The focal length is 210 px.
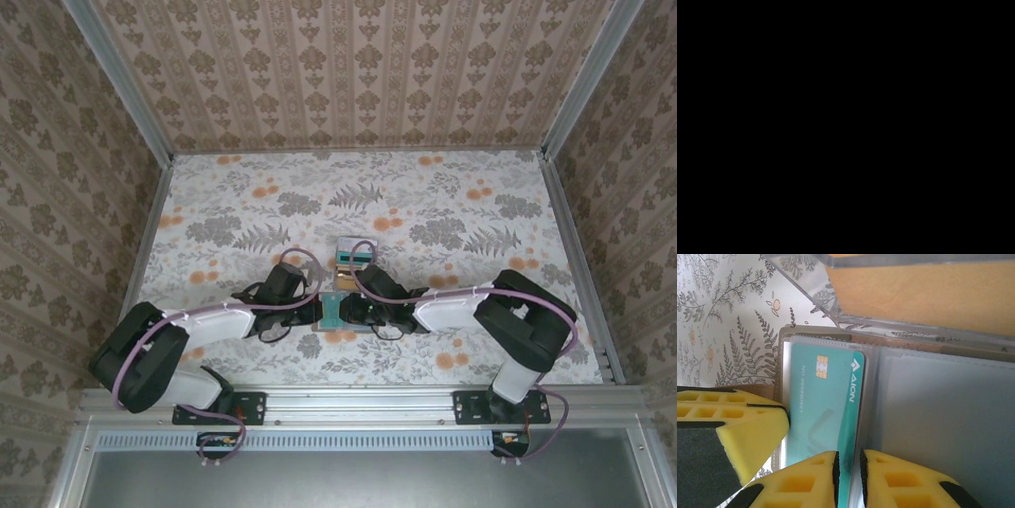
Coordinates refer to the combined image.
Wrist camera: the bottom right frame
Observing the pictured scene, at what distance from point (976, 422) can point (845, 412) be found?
0.167 feet

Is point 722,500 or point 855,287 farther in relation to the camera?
point 722,500

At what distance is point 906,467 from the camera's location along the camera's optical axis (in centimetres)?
7.2

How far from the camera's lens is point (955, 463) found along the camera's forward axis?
0.071m

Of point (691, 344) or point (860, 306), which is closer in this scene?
point (860, 306)

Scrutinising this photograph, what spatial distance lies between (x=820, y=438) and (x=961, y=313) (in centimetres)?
8.3

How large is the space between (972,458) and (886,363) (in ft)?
0.148

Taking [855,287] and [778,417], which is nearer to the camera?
[855,287]

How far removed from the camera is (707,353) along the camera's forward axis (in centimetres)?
22.1

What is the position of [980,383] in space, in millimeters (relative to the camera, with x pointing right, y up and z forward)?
(42, -1, 65)

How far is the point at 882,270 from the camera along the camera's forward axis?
2.44 inches

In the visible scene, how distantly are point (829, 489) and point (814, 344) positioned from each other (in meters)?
0.067

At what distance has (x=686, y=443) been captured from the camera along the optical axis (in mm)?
86

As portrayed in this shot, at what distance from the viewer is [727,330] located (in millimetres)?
188

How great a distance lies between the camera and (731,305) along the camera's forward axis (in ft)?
0.586

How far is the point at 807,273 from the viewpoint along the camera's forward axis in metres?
0.119

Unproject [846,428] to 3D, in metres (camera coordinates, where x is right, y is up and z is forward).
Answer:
(-0.001, -0.022, 0.094)

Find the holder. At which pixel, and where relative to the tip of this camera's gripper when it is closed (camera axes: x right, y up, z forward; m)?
(915, 291), offset (0.020, 0.063, -0.030)
